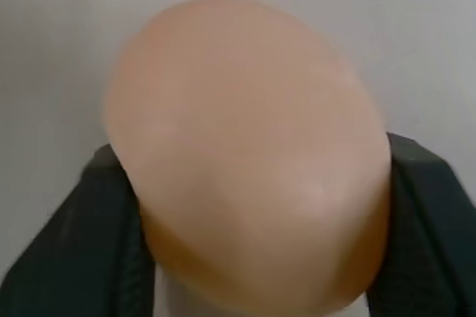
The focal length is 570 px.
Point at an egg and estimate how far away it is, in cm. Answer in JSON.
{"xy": [252, 152], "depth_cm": 6.9}
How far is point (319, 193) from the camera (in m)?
0.069
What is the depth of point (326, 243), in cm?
6.9
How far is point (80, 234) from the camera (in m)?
0.064
